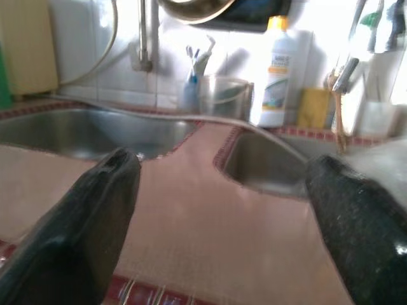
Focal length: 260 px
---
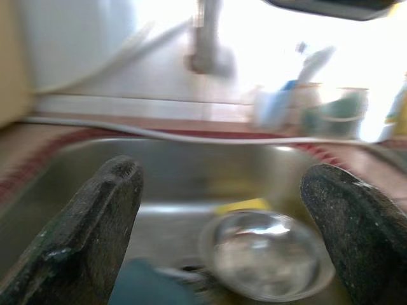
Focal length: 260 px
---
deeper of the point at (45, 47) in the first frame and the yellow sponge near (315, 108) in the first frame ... the point at (45, 47) in the first frame
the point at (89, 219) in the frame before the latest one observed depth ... 60mm
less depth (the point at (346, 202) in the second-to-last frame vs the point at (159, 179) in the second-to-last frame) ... the point at (346, 202) in the second-to-last frame
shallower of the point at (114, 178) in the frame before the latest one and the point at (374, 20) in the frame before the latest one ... the point at (114, 178) in the frame before the latest one
